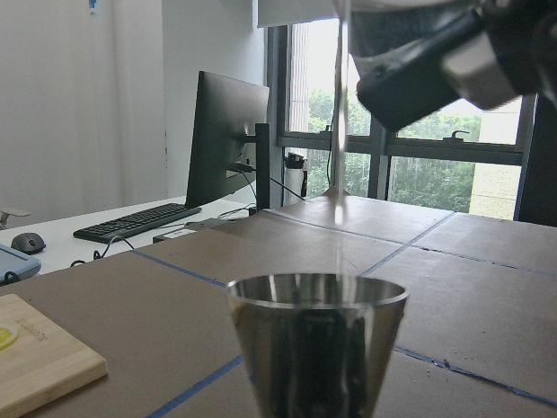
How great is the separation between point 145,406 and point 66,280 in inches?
13.57

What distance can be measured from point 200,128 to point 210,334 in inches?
22.34

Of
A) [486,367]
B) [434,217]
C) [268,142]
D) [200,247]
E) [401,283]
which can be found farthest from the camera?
[268,142]

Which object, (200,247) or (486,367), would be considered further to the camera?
(200,247)

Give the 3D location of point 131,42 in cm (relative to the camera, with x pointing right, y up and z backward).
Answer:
(-83.3, 94.3, -237.2)

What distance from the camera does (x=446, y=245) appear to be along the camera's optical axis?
890 mm

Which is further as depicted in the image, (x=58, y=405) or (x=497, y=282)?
(x=497, y=282)

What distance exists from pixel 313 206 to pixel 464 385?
2.696 feet

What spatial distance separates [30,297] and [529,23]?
65.1 cm

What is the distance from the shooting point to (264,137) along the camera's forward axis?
118.7 centimetres

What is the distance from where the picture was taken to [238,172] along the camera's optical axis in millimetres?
1210

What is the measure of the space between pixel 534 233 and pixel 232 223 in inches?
28.57

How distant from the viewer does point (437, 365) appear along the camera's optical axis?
0.47 metres

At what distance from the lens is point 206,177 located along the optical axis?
1.03m

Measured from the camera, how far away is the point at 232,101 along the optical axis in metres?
1.09

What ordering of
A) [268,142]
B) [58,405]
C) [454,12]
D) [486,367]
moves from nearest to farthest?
[454,12] → [58,405] → [486,367] → [268,142]

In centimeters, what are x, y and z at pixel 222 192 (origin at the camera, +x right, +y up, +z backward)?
(-15.5, 4.5, -115.0)

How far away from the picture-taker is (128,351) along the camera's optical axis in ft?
1.54

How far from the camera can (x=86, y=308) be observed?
1.852 ft

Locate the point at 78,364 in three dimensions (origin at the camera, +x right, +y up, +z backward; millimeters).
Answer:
(-200, -156, -415)

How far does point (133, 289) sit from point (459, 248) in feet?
2.13

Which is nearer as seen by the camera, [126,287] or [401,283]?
[126,287]

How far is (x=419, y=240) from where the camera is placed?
927 millimetres
